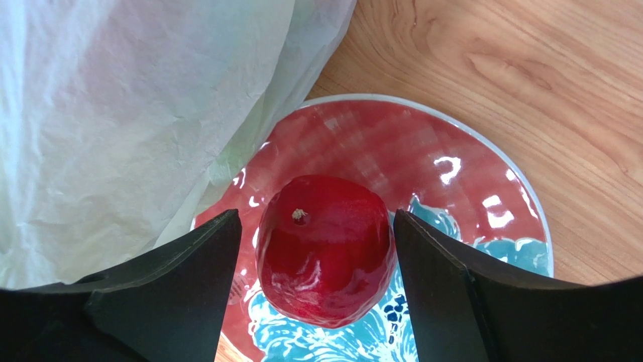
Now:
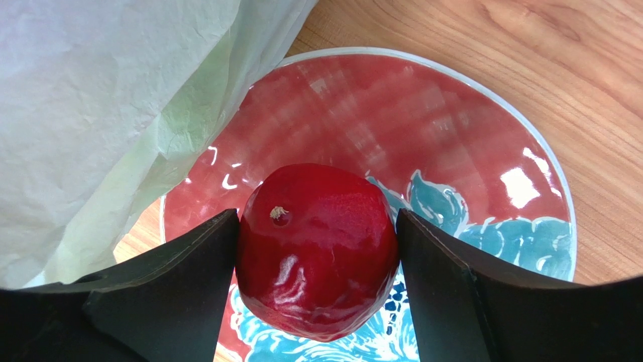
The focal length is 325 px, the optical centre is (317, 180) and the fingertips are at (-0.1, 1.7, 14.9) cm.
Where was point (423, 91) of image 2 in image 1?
[419, 130]
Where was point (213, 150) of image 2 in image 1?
[242, 174]
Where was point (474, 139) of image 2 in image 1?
[463, 170]
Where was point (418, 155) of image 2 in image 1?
[415, 182]
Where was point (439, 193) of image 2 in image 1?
[435, 216]
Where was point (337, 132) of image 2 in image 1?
[346, 162]
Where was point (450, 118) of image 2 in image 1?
[442, 153]
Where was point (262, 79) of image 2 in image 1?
[285, 118]
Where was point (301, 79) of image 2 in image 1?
[317, 118]
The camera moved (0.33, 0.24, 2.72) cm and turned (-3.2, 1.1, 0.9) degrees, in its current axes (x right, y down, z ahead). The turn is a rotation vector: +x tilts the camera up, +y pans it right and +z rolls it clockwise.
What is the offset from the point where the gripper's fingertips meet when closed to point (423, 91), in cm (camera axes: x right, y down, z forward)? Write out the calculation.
Same point in image 1: (419, 130)
Lens distortion: small
Without the rotation = (419, 130) rotated by (3.2, -1.1, -0.9) degrees = (412, 110)
Disparity in y = 110 - 91 = 19 px
Pixels from centre = 110 - 180 = -70 px
Depth = (focal length × move down - pixels from centre × move ahead) / disparity = (325 × 0.24 - (-70) × 2.72) / 19 = (78 - (-190.4)) / 19 = 268.4 / 19 = 14.1 cm
Right of the camera = (x - centre x) × depth / focal length = (423 - 317) × 14.1 / 325 = 4.6 cm
Down from the camera = (y - centre y) × depth / focal length = (91 - 180) × 14.1 / 325 = -3.9 cm
Offset = (right, down, depth) - fingertips = (4.6, -3.9, 14.1) - (-0.1, 1.7, 14.9) = (4.7, -5.6, -0.8) cm
Between the fingers? no
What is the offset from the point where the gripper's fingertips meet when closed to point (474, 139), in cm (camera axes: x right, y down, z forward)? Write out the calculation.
Same point in image 1: (463, 170)
Lens distortion: small
Without the rotation = (463, 170) rotated by (3.2, -1.1, -0.9) degrees = (456, 150)
Disparity in x = 456 - 474 = -18 px
Pixels from centre = 456 - 317 = 139 px
Depth = (focal length × move right - pixels from centre × move ahead) / disparity = (325 × 0.33 - 139 × 2.72) / (-18) = (107.25 - 378.08) / (-18) = -270.83 / (-18) = 15.0 cm
Right of the camera = (x - centre x) × depth / focal length = (474 - 317) × 15.0 / 325 = 7.2 cm
Down from the camera = (y - centre y) × depth / focal length = (139 - 180) × 15.0 / 325 = -1.9 cm
Offset = (right, down, depth) - fingertips = (7.2, -1.9, 15.0) - (-0.1, 1.7, 14.9) = (7.3, -3.6, 0.1) cm
Between the fingers? no
